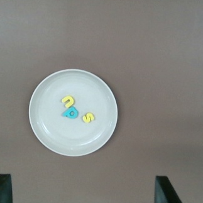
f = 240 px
Straight-line distance, gripper fingertips to the beige plate at [49, 123]?
a: 41.4 centimeters
b: 20.0 centimeters
c: 28.8 centimeters
Answer: a
